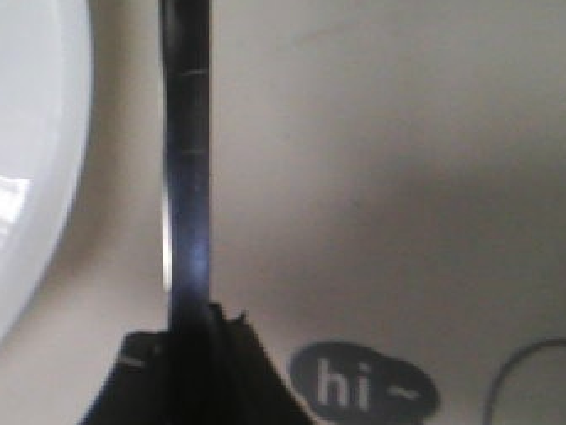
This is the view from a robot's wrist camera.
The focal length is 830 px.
pixel [556, 135] observed depth:
180 millimeters
pixel [351, 110] distance to camera:
181 millimeters
pixel [164, 280] depth from viewpoint:
188 millimeters
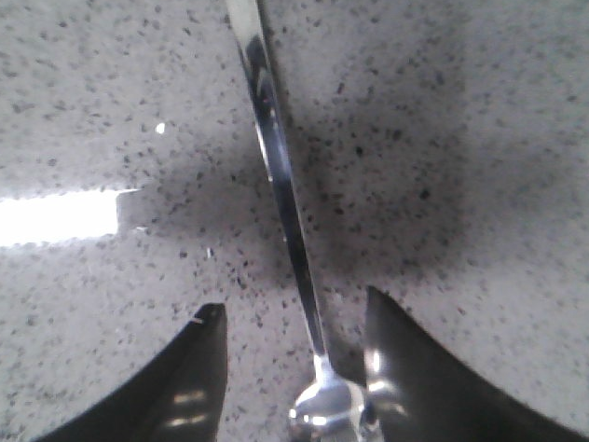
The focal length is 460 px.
pixel [21, 233] observed depth:
144 millimeters
pixel [12, 93] distance to camera:
133 millimeters
pixel [53, 111] depth from viewpoint:
135 millimeters
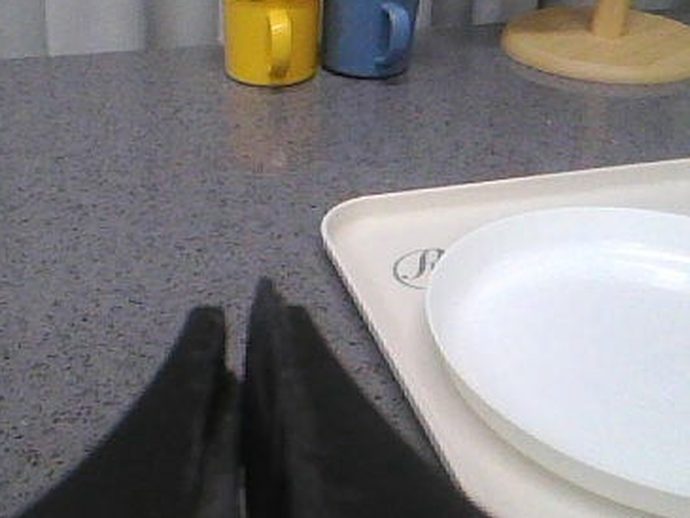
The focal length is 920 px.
pixel [17, 503] observed depth:
314 millimeters
pixel [345, 63] distance to camera:
670 millimeters
pixel [339, 392] depth from viewpoint:
97 millimeters
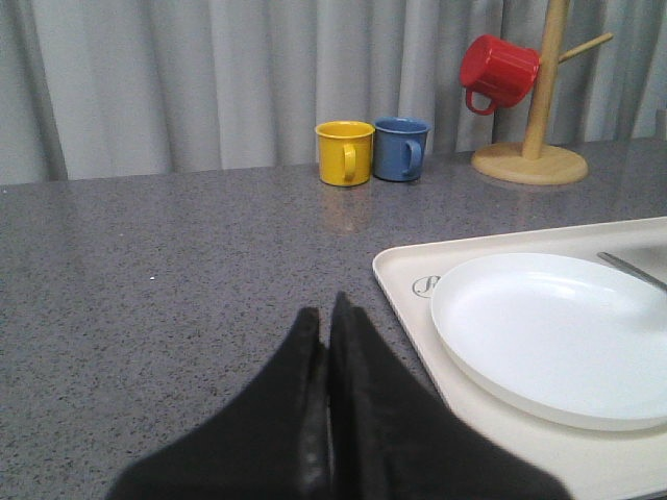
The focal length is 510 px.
pixel [110, 431] observed depth:
304 millimeters
pixel [41, 395] distance to camera:
330 millimeters
pixel [593, 175] depth from viewpoint:
693 millimeters
